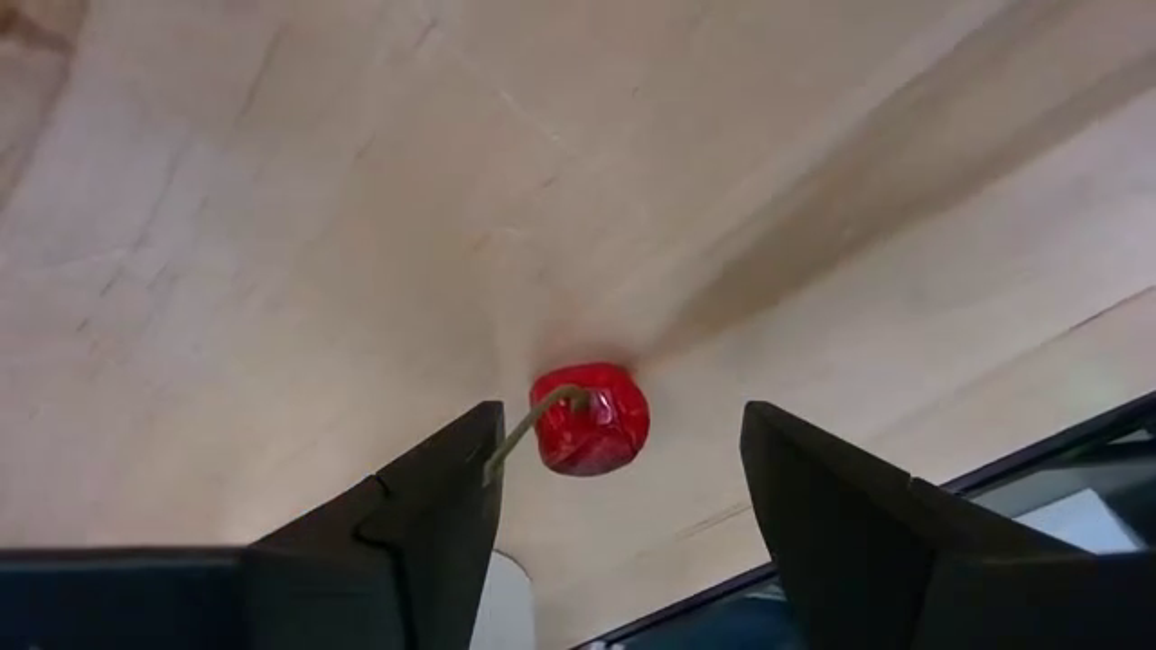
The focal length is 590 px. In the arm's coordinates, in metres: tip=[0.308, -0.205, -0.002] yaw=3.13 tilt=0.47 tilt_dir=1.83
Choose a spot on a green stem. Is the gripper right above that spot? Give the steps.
Green stem: pixel (568, 390)
Going straight down, the gripper lands at: (636, 432)
Offset right in the picture ≈ -0.012 m
Offset up in the picture ≈ 0.009 m
Picture right, in the arm's axes = (cos(yaw), sin(yaw)) = (cos(3.13), sin(3.13)) = (-1.000, 0.012)
Picture up, in the arm's axes = (-sin(yaw), cos(yaw)) = (-0.012, -1.000)
Move = offset right × picture right + offset up × picture up = -0.012 × (-1.000, 0.012) + 0.009 × (-0.012, -1.000) = (0.012, -0.009) m
Target = tip + move = (0.308, -0.205) + (0.012, -0.009) = (0.320, -0.214) m
Length of the move = √(0.012² + (-0.009)²) = 0.015 m
Lined up (within 0.02 m)? 0.015 < 0.02, so yes
